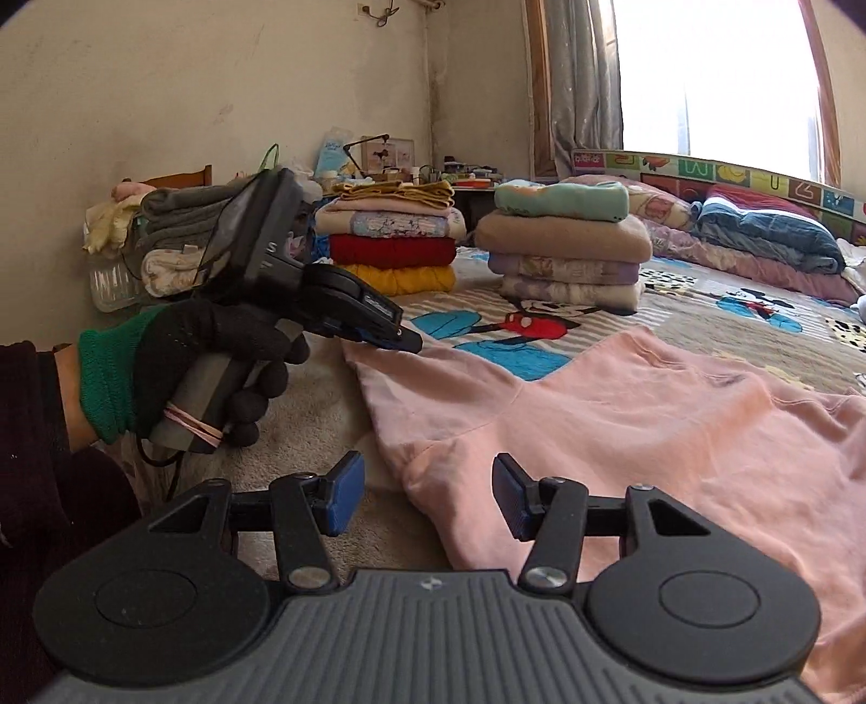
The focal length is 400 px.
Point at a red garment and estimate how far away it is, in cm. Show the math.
Pixel: (383, 253)
Edges: (330, 250), (455, 254)
Apparent span = √((455 − 330)² + (254 − 250)²) = 125 px
Real span ≈ 19.4 cm
Depth = focal length × real span / apparent span = 400 × 19.4 / 125 = 62.1 cm
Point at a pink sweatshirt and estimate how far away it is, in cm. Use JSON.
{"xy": [765, 455], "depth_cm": 20.3}
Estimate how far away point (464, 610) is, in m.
0.048
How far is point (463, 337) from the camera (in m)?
0.429
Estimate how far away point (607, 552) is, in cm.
15.3
